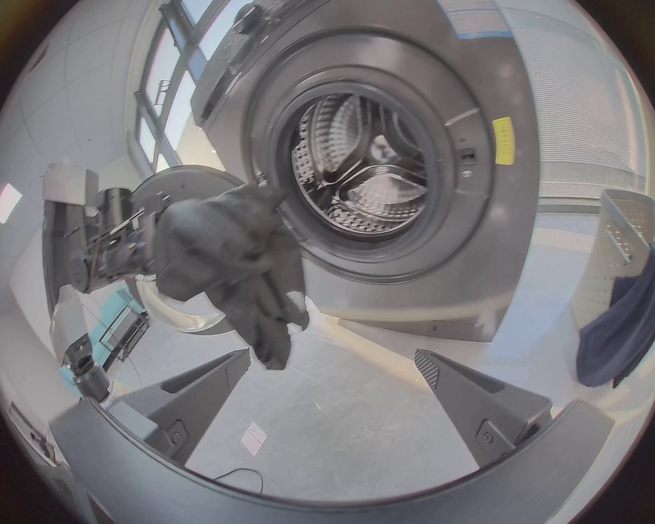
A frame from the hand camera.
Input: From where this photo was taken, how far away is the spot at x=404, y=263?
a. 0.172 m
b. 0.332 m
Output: b.
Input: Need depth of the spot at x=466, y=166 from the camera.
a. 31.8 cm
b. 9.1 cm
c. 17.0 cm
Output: c.
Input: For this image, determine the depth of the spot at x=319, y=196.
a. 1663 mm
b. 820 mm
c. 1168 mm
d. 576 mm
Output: d.
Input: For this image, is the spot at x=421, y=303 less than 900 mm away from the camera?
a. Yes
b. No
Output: a.
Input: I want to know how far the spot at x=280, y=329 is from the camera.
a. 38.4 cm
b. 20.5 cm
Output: b.
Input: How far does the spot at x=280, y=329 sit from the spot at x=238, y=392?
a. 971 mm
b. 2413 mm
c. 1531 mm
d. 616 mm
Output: d.
